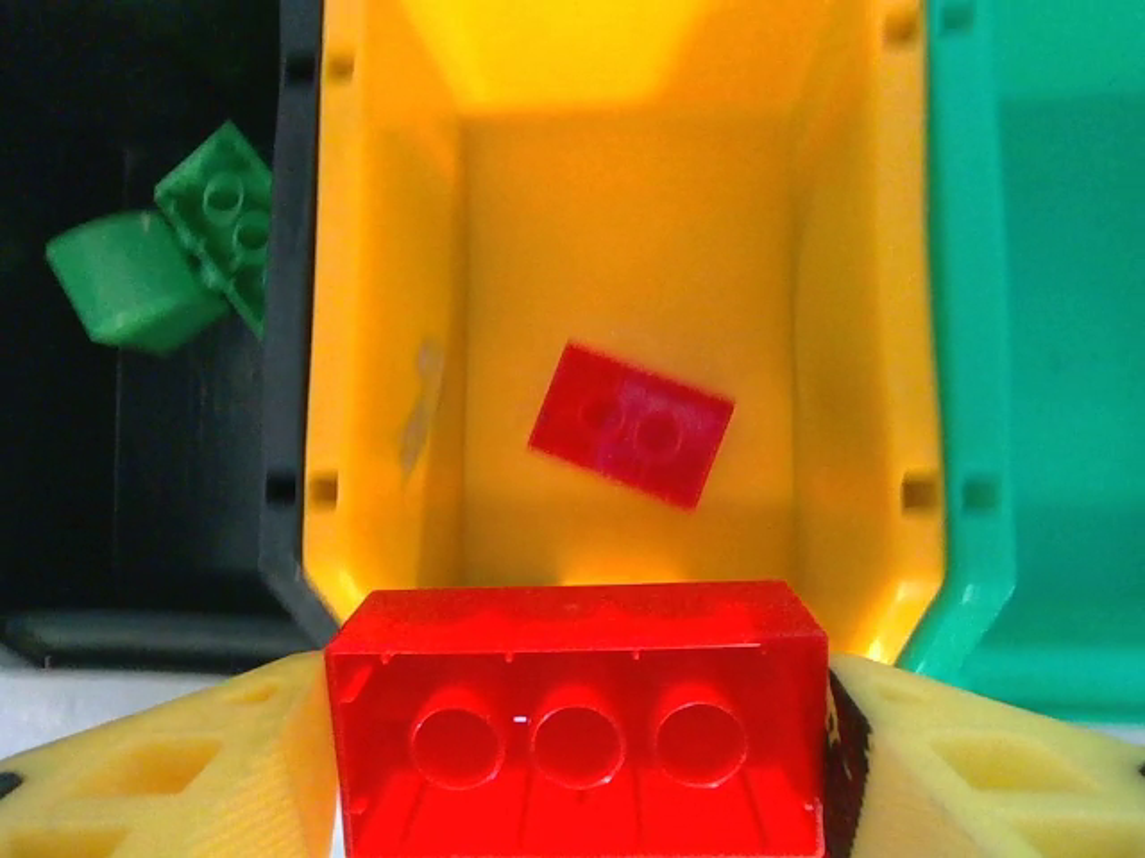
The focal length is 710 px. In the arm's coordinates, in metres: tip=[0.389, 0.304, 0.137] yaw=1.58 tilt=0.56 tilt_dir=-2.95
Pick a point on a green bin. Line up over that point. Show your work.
Green bin: pixel (1038, 358)
Going straight down, the gripper lands at: (575, 696)
Gap right in the image ~ 0.121 m
Gap up in the image ~ 0.063 m
Image right, in the arm's axes = (cos(yaw), sin(yaw)) = (cos(1.58), sin(1.58)) = (-0.009, 1.000)
Image up, in the arm's axes = (-sin(yaw), cos(yaw)) = (-1.000, -0.009)
Move = gap right * image right + gap up * image up = 0.121 * (-0.009, 1.000) + 0.063 * (-1.000, -0.009) = (-0.064, 0.120) m
Goal = tip + move = (0.389, 0.304) + (-0.064, 0.120) = (0.325, 0.424) m
Length of the move = sqrt((-0.064)**2 + 0.120**2) = 0.136 m
Already lined up (within 0.02 m)? 0.136 >= 0.02, so no
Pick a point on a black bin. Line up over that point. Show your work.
Black bin: pixel (108, 521)
Going straight down, the gripper lands at: (575, 696)
Gap right in the image ~ -0.169 m
Gap up in the image ~ 0.019 m
Image right, in the arm's axes = (cos(yaw), sin(yaw)) = (cos(1.58), sin(1.58)) = (-0.009, 1.000)
Image up, in the arm's axes = (-sin(yaw), cos(yaw)) = (-1.000, -0.009)
Move = gap right * image right + gap up * image up = -0.169 * (-0.009, 1.000) + 0.019 * (-1.000, -0.009) = (-0.017, -0.169) m
Goal = tip + move = (0.389, 0.304) + (-0.017, -0.169) = (0.372, 0.135) m
Length of the move = sqrt((-0.017)**2 + (-0.169)**2) = 0.170 m
Already lined up (within 0.02 m)? 0.170 >= 0.02, so no
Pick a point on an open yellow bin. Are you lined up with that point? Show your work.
Open yellow bin: pixel (387, 320)
Going straight down, the gripper lands at: (575, 696)
Gap right in the image ~ -0.047 m
Gap up in the image ~ 0.065 m
Image right, in the arm's axes = (cos(yaw), sin(yaw)) = (cos(1.58), sin(1.58)) = (-0.009, 1.000)
Image up, in the arm's axes = (-sin(yaw), cos(yaw)) = (-1.000, -0.009)
Move = gap right * image right + gap up * image up = -0.047 * (-0.009, 1.000) + 0.065 * (-1.000, -0.009) = (-0.065, -0.048) m
Goal = tip + move = (0.389, 0.304) + (-0.065, -0.048) = (0.324, 0.256) m
Length of the move = sqrt((-0.065)**2 + (-0.048)**2) = 0.081 m
Lined up (within 0.02 m)? 0.081 >= 0.02, so no
